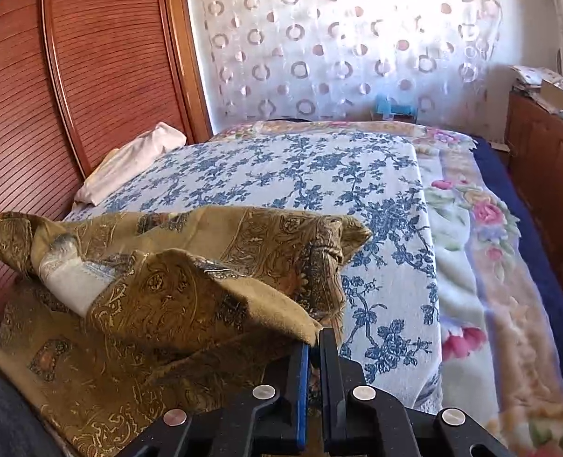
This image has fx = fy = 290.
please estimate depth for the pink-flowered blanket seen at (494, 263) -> 545 mm
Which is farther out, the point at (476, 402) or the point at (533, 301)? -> The point at (533, 301)
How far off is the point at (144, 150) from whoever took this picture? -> 609 mm
